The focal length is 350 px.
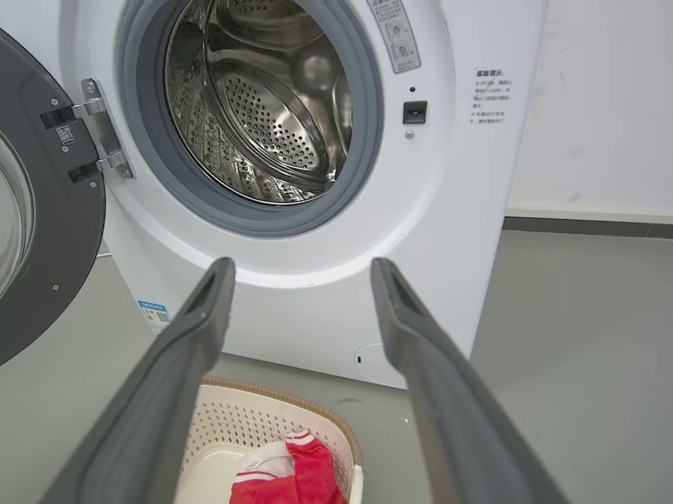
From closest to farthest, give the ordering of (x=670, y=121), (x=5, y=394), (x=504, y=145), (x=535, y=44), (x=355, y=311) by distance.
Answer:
(x=535, y=44) → (x=504, y=145) → (x=355, y=311) → (x=5, y=394) → (x=670, y=121)

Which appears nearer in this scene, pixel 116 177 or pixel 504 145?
pixel 504 145

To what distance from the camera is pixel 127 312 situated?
852 millimetres

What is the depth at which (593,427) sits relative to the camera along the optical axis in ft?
1.919

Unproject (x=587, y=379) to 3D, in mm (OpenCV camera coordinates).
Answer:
(444, 228, 655)

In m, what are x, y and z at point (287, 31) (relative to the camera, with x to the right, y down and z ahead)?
(-0.098, -0.434, 0.662)

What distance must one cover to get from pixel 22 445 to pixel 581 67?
4.505 ft

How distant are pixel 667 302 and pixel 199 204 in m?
0.971

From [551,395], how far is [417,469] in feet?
0.905

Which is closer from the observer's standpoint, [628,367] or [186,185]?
[186,185]

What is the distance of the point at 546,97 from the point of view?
835 mm

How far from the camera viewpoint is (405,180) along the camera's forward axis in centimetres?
40.7

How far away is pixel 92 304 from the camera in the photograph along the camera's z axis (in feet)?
2.922

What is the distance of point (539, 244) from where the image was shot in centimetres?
98.7

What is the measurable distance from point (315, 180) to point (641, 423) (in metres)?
0.742

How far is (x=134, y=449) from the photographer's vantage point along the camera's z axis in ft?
0.182

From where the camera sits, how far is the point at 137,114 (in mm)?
433

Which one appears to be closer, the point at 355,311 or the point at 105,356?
the point at 355,311

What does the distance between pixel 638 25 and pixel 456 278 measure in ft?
2.403

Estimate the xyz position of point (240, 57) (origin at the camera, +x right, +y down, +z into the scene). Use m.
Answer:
(-0.208, -0.422, 0.719)

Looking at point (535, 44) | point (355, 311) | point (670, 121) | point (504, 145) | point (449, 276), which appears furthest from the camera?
point (670, 121)

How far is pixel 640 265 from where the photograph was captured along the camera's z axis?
891mm

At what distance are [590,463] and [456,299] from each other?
34.5cm
